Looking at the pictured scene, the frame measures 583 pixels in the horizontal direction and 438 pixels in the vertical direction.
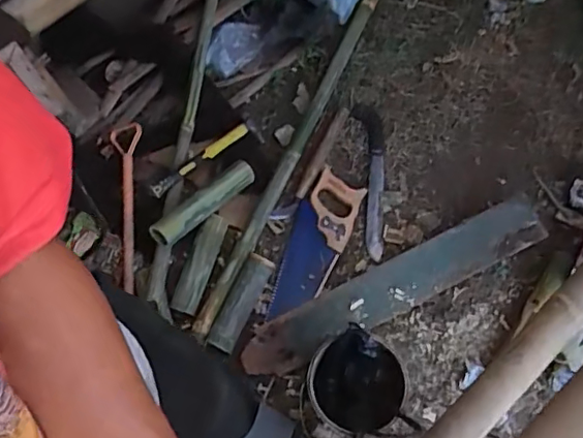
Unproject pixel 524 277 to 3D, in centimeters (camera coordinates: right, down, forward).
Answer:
(52.6, 13.2, 132.1)

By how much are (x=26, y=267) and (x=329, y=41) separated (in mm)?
1293

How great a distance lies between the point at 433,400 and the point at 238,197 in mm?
631

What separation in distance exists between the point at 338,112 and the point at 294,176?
196mm

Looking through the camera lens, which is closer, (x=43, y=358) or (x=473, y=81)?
(x=43, y=358)

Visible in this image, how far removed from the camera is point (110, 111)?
58.30 inches

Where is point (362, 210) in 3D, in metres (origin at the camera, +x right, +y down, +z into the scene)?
(0.166, -0.021, 1.372)

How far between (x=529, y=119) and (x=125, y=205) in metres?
0.996

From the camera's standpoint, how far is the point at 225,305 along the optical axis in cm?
130.1

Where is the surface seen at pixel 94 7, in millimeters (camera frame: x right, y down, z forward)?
(-526, -565, 1565)

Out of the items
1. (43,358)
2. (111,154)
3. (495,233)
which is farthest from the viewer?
(111,154)

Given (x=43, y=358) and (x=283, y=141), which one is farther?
(x=283, y=141)

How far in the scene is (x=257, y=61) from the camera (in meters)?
1.557

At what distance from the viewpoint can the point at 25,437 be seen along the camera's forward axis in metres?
0.301

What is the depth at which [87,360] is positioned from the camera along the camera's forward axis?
0.327 m

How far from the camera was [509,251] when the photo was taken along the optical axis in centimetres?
126.7

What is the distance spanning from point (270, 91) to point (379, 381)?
0.769m

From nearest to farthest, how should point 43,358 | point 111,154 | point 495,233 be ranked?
1. point 43,358
2. point 495,233
3. point 111,154

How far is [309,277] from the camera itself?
52.77 inches

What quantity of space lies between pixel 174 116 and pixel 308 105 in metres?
0.343

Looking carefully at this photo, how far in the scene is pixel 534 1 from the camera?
159.0cm

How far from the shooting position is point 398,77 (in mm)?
1468

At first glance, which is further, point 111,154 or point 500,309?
point 111,154
